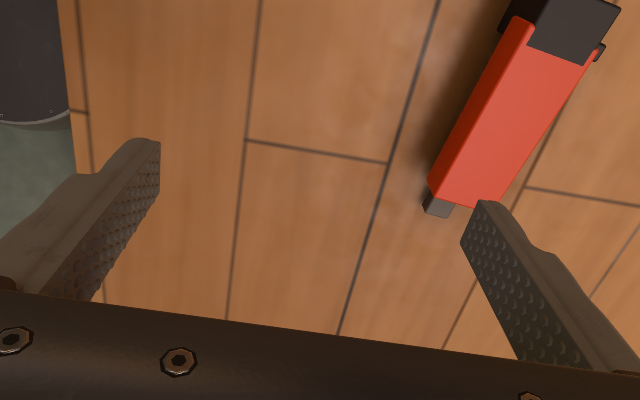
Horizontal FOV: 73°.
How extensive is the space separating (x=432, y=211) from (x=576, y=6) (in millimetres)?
175

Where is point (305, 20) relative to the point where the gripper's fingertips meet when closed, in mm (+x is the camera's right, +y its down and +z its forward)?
(-10, -123, 147)

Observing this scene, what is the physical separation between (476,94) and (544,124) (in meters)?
0.049

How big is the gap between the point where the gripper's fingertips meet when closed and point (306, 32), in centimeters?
19.1

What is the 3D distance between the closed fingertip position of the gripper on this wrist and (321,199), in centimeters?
22.2

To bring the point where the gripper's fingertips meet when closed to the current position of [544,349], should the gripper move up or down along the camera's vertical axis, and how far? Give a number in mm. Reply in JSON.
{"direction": "down", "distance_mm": 39}

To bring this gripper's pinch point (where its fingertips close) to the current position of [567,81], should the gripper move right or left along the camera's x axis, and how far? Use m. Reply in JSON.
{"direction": "right", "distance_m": 0.157}

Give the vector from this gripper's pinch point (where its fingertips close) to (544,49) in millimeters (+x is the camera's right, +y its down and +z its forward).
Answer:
(137, -91, 112)

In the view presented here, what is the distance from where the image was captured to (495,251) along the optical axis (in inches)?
5.38

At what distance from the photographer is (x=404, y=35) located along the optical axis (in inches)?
12.02

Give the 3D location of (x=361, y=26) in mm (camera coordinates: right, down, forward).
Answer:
(29, -121, 302)

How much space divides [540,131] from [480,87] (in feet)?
0.165

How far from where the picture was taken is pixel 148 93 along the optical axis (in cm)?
32.5

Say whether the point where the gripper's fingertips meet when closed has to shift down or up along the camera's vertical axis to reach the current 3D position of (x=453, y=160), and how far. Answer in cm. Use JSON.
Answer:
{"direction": "up", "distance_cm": 2.6}

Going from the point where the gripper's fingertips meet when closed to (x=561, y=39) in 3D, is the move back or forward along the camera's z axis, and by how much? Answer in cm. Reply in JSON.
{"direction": "forward", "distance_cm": 10.8}

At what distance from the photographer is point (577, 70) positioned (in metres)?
0.271

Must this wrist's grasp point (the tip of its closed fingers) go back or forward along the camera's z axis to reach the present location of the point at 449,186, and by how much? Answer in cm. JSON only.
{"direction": "forward", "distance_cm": 16.5}

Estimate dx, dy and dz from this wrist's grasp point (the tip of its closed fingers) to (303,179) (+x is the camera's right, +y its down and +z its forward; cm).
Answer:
(-1.4, -1.6, 21.2)

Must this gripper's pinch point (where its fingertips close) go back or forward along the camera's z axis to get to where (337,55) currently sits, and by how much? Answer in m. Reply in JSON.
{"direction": "forward", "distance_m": 0.159}

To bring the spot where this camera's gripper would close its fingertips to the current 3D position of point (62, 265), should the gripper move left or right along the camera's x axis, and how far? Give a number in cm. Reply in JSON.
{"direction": "left", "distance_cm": 5.2}
